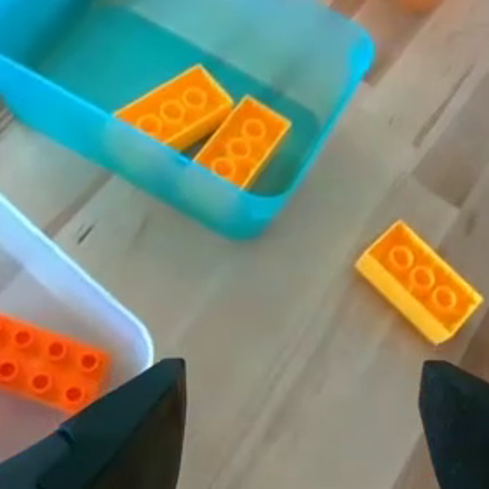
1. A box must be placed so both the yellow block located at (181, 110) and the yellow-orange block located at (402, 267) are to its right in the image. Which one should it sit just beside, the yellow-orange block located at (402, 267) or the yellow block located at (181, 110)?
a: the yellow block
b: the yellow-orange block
a
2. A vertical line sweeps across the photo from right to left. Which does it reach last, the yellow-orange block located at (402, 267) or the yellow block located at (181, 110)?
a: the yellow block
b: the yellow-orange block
a
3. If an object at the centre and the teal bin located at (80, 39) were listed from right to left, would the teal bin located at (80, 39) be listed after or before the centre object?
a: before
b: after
b
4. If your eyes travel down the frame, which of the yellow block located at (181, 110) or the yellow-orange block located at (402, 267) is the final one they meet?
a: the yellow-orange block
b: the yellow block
a
